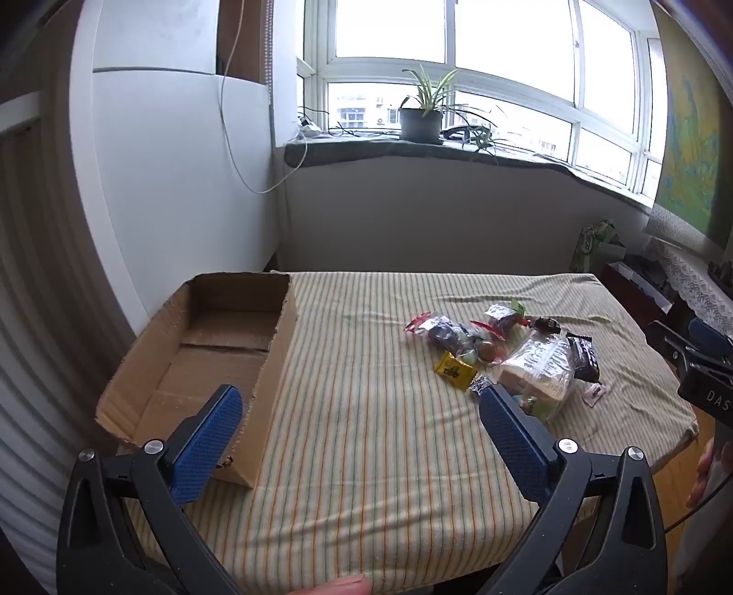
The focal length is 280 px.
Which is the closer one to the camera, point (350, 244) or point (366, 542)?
point (366, 542)

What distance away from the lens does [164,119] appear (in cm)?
26.5

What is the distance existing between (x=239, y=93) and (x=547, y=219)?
1.000 meters

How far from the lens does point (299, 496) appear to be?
19.4 centimetres

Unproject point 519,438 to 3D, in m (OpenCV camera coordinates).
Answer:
(0.049, 0.042, 0.071)

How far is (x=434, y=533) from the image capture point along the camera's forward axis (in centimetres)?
16.5

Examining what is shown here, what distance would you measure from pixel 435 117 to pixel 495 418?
0.901 metres

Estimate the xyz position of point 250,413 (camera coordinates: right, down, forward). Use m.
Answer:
(-0.086, 0.085, 0.196)

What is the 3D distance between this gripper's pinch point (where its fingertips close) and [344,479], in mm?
140

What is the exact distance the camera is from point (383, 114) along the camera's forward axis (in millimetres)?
1274

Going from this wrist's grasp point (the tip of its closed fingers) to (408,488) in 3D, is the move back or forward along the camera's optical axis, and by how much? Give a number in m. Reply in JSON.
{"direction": "forward", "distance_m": 0.071}

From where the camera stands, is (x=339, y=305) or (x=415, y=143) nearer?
(x=339, y=305)

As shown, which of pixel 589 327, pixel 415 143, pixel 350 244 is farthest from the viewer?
pixel 350 244

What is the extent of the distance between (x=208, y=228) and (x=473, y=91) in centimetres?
152.1

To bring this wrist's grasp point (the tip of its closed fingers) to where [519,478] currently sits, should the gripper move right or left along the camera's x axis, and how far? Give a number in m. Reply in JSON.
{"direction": "right", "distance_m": 0.050}

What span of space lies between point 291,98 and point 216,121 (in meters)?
0.540

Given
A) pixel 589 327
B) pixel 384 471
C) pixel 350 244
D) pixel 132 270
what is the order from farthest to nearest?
pixel 350 244
pixel 589 327
pixel 132 270
pixel 384 471

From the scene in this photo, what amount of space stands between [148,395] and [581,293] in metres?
0.724

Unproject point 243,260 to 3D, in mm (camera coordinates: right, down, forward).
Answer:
(-280, -106, 626)

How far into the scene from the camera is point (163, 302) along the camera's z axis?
0.336 meters

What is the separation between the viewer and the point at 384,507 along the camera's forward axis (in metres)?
0.187

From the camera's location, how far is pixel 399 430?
0.250 meters

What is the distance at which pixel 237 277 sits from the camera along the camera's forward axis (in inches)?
14.28

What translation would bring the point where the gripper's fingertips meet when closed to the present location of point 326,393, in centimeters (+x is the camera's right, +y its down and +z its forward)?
(-3.7, 5.8, 15.4)

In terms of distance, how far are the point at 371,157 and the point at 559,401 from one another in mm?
746

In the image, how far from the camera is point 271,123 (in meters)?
0.672
